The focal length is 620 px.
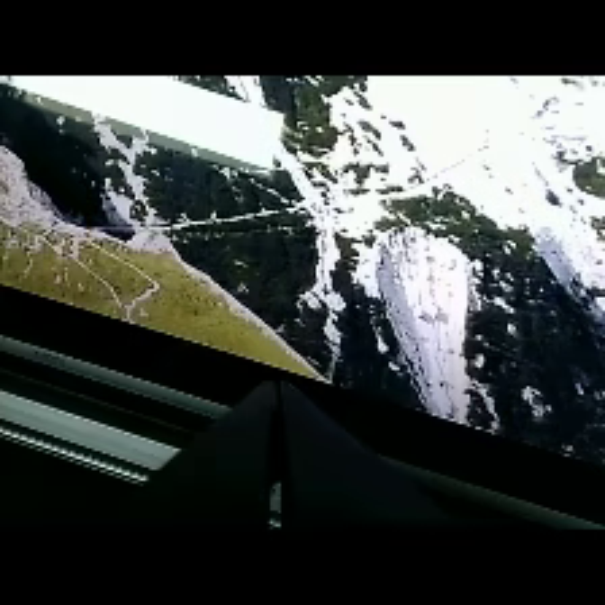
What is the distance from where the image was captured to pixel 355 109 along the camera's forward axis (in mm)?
338

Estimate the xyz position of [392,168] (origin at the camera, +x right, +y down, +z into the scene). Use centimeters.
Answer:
(7.2, -9.3, 34.4)

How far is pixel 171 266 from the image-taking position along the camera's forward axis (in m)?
0.391

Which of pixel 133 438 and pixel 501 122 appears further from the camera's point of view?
pixel 133 438

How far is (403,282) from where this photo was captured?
0.362 m

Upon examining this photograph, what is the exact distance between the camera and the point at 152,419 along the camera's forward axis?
443 millimetres

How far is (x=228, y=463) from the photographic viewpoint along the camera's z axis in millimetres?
117

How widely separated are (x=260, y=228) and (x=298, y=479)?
0.882ft

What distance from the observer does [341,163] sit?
34.9 centimetres

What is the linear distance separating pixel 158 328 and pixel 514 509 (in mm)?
259

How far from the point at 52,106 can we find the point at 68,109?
0.010 meters

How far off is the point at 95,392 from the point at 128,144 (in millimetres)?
178

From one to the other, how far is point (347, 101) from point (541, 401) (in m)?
0.208

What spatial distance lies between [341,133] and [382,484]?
0.895 ft

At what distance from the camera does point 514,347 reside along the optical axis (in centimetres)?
36.2

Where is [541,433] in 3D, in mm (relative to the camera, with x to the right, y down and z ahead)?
(170, 60, 378)

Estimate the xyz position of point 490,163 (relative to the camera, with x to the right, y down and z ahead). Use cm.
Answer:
(12.2, -9.2, 33.2)

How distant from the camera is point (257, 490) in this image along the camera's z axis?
129 mm

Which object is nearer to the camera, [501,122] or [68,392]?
[501,122]

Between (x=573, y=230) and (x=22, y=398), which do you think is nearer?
(x=573, y=230)

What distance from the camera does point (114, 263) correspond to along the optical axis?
398mm
